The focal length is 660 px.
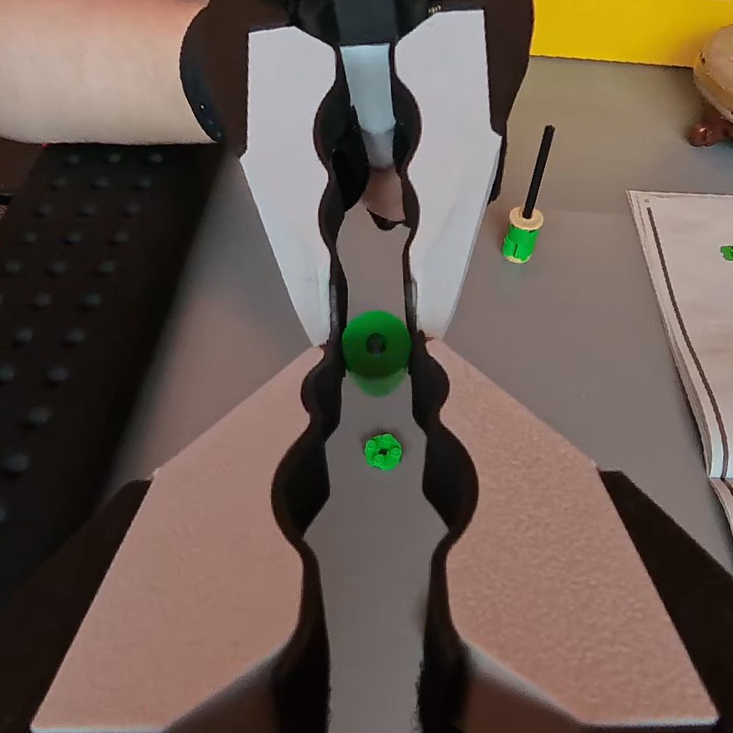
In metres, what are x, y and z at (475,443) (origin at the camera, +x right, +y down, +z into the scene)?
(0.017, 0.012, 0.101)

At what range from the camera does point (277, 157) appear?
17.8 centimetres

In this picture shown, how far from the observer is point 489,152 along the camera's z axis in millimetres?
172

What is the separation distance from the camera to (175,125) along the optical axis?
35.2cm

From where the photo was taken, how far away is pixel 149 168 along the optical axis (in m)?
0.366

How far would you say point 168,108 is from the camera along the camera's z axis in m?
0.347

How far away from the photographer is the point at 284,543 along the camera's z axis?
8.3cm

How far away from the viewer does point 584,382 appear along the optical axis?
0.314 meters

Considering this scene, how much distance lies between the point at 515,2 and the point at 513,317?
17.3cm

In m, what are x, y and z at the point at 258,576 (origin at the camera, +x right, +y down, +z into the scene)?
(-0.013, 0.026, 0.079)

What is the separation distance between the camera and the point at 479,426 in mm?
105

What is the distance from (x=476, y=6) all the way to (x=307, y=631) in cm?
17.6

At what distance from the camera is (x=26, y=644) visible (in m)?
0.071

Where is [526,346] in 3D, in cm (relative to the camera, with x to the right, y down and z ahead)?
(8.0, -0.8, 32.7)
